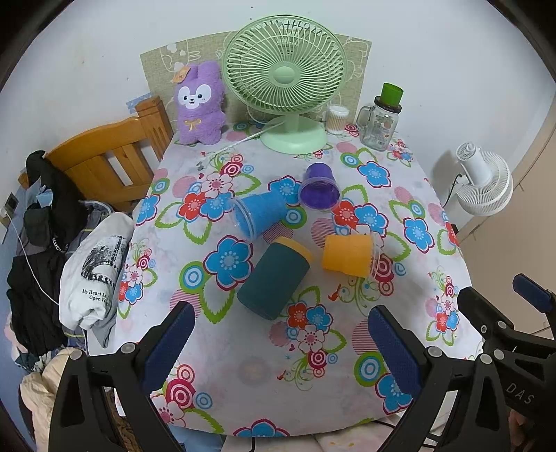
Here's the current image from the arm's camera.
Compare the depth of pixel (440, 252) and pixel (377, 412); which is closer to the camera? pixel (377, 412)
Find which of pixel (269, 151) and pixel (358, 336) lies farther from the camera. pixel (269, 151)
Please report the distance between the lens and pixel (430, 285). (in centimetres) Just the number. 32.6
Estimate the camera's range to pixel (309, 261). (in centimetres) Just the number. 30.4
